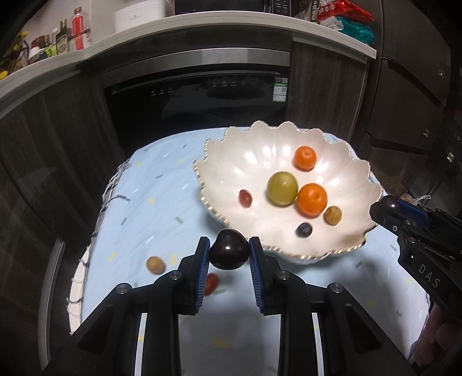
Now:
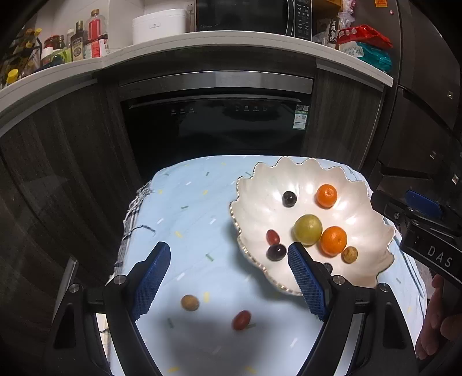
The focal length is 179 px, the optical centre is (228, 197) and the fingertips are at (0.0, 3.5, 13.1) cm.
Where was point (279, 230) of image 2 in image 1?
[253, 191]
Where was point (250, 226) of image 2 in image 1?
[220, 188]
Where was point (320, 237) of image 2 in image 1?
[296, 195]
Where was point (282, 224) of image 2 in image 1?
[256, 186]
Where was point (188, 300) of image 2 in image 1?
[152, 261]
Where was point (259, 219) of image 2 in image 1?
[230, 181]
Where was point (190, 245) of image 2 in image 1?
[161, 209]
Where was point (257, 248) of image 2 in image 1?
[227, 208]
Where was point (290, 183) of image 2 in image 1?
[265, 147]
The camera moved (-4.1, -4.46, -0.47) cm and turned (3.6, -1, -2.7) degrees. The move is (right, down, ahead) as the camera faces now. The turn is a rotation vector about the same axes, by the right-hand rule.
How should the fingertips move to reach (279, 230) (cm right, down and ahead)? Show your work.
Match in image 1: (253, 191)
Lens distortion: too large to triangulate
Depth by eye ≈ 28.5 cm
Right of the camera ≈ 8.5 cm
Down from the camera ≈ 5.5 cm
From the fingertips = (right, down, depth) - fingertips = (8.5, 5.5, 28.5) - (0.0, 3.5, 13.1) = (8.5, 2.0, 15.4) cm
Between the fingers? no
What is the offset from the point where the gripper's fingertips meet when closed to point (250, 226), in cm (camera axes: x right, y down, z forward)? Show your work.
Match in image 1: (220, 188)
Lens distortion: small
Without the rotation = (220, 188) rotated by (-3.6, 1, 2.7) degrees = (223, 199)
Parallax in x = 223 - 250 = -27 px
Pixels from centre = 223 - 228 = -5 px
Depth = (focal length * move right - pixels from centre * move ahead) / parallax = (179 * (-4.1) - (-5) * (-0.47)) / (-27) = (-733.9 - 2.35) / (-27) = -736.25 / (-27) = 27.3 cm
Right of the camera = (x - centre x) * depth / focal length = (250 - 228) * 27.3 / 179 = 3.4 cm
Down from the camera = (y - centre y) * depth / focal length = (226 - 197) * 27.3 / 179 = 4.4 cm
From the fingertips = (right, down, depth) - fingertips = (3.4, 4.4, 27.3) - (0.0, 3.5, 13.1) = (3.4, 0.9, 14.2) cm
Between the fingers? no
